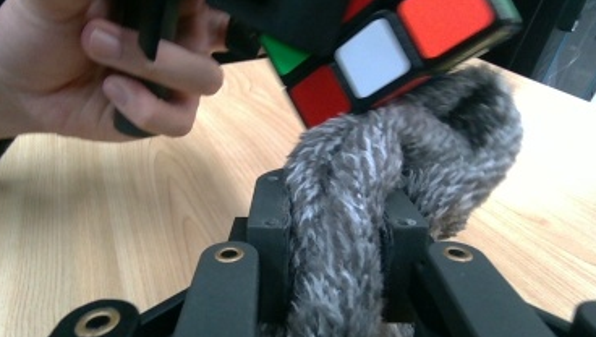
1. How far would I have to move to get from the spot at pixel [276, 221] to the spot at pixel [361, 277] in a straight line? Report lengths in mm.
About 22mm
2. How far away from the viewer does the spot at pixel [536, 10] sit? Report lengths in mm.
About 1147mm
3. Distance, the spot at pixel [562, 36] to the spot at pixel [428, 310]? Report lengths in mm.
About 1531mm
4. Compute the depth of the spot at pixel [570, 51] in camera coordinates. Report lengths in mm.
About 1493mm
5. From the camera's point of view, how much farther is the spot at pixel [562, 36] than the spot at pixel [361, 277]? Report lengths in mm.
About 1151mm
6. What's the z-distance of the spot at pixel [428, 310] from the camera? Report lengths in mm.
About 69mm
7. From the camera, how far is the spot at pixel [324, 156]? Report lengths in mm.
About 83mm
